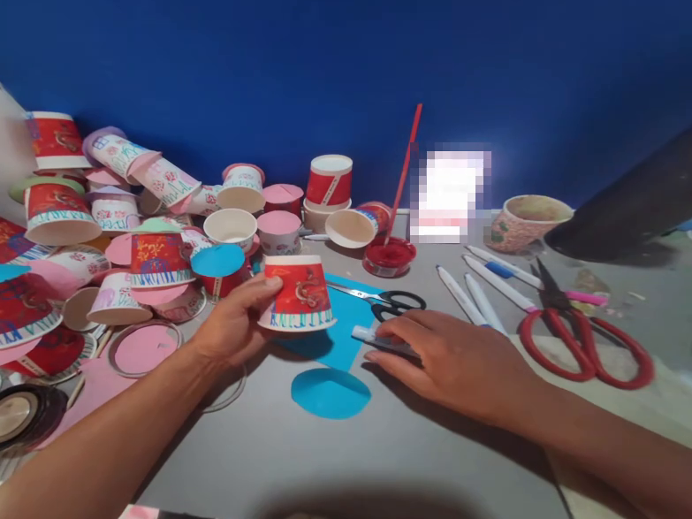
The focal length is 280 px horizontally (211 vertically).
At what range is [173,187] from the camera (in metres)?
0.327

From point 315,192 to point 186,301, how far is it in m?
0.258

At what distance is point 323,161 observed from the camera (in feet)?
1.224

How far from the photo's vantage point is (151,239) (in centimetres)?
26.3

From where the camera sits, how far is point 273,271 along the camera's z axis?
249 millimetres

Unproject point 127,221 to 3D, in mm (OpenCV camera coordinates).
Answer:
(-288, -68, 318)

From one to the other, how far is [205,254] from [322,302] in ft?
0.509

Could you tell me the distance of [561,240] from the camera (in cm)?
47.1

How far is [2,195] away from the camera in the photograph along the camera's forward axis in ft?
0.770

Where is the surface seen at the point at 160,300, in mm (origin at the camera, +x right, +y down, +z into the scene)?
(-199, 60, 269)

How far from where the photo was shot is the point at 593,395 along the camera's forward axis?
0.321 metres

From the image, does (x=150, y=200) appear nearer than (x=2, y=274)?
No

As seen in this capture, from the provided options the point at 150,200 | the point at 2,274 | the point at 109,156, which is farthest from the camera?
the point at 150,200

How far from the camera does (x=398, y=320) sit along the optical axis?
285 millimetres

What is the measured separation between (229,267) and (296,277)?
0.100 m

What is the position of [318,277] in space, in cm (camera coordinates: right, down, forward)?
(-2.5, 2.2, 26.2)

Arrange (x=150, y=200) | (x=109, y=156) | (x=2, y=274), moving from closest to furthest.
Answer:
(x=2, y=274)
(x=109, y=156)
(x=150, y=200)

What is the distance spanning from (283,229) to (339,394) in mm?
258

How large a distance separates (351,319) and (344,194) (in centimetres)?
22.0

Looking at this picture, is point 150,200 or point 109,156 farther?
point 150,200

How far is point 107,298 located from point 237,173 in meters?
0.268

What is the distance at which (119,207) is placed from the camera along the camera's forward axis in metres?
0.313
